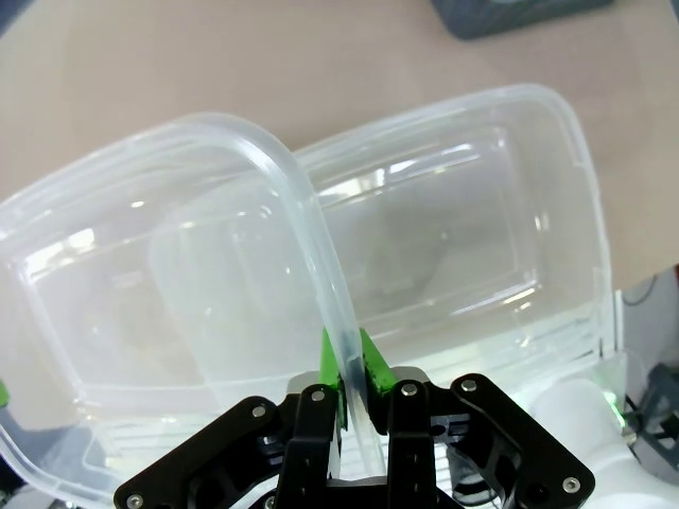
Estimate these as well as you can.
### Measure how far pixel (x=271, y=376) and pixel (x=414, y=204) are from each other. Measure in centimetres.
roughly 22.0 cm

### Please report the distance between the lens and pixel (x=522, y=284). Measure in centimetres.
roughly 34.7 cm

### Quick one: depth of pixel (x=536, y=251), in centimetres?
roughly 33.7 cm

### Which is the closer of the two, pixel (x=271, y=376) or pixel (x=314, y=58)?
pixel (x=314, y=58)

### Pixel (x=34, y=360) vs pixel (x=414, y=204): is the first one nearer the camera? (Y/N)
N

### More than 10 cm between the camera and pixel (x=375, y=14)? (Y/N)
Y

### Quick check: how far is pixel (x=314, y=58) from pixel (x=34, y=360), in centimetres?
roughly 57.0 cm

